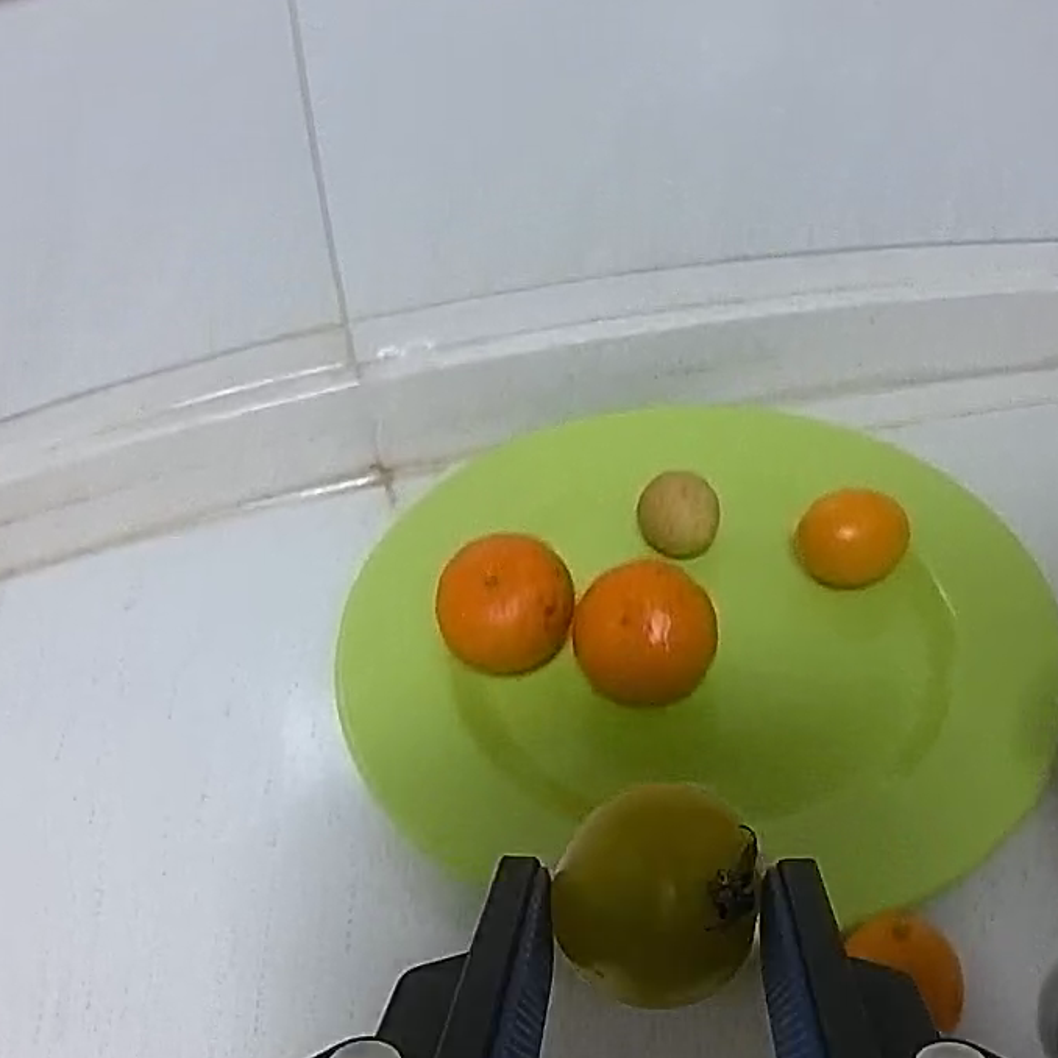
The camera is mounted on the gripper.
If the green plate at (965, 768) were slid sideways to the nearer side edge of the photo, which edge would it reach, right or left? right
Suppose another picture is butted against this photo's left edge. Is the green plate at (965, 768) nearer that shared border than the opposite edge? no
